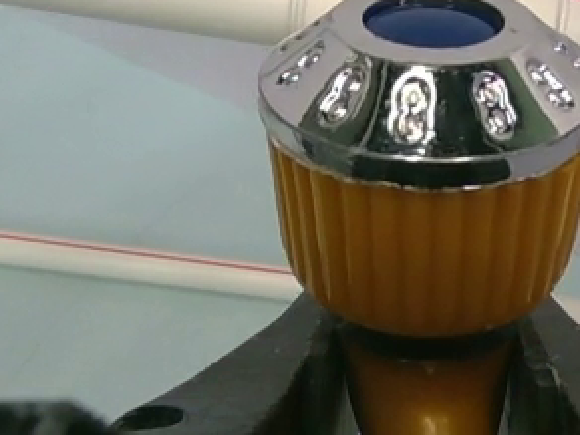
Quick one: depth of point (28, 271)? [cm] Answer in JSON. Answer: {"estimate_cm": 63.8}
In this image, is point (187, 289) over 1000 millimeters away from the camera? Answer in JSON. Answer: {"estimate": false}
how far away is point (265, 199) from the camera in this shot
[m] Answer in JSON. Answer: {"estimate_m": 0.689}
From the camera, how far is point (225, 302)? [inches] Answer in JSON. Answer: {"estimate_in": 24.0}
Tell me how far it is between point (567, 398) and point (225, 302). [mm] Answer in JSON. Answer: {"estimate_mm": 539}
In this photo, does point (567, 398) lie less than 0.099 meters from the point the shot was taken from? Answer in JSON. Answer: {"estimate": true}
